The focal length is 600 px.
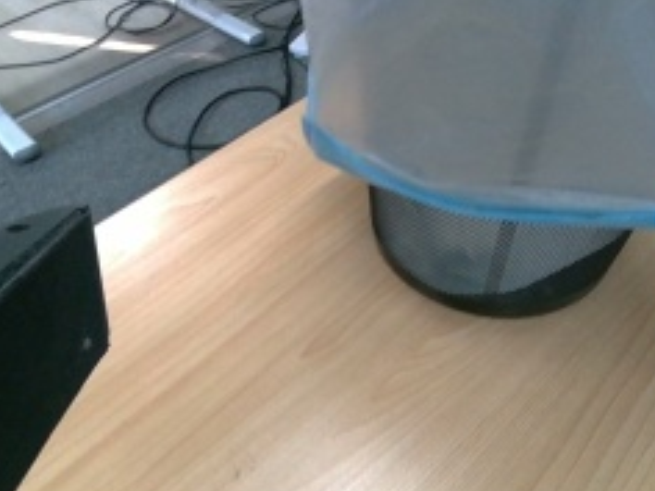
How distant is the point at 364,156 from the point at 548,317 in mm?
184

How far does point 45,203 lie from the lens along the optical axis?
4.760 feet

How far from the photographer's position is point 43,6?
84.43 inches

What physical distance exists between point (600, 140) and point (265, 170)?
1.051ft

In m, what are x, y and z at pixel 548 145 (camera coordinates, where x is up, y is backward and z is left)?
(0.047, -0.276, -0.103)

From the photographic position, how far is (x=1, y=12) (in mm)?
2124

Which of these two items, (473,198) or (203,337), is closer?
(473,198)

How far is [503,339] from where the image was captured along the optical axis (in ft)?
1.327

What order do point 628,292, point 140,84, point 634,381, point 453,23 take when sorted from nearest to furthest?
point 453,23
point 634,381
point 628,292
point 140,84

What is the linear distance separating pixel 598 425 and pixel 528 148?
188mm

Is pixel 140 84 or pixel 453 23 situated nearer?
pixel 453 23

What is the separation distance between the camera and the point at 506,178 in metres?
0.299

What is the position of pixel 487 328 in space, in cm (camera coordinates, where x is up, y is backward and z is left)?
(-5.7, -41.1, -11.0)

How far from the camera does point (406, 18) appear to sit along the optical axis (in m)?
0.257

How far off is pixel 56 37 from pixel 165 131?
2.284ft

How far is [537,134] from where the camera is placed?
0.895ft

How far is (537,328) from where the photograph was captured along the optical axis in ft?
1.342

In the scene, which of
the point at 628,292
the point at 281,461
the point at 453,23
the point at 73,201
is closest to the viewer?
the point at 453,23

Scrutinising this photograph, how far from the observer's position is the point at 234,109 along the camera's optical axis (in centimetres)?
168.8

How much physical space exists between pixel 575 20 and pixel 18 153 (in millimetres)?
1583

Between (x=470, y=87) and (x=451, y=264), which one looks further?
(x=451, y=264)

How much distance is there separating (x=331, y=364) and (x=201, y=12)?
6.172 feet

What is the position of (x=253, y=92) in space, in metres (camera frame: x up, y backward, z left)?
(0.443, -1.742, 0.212)
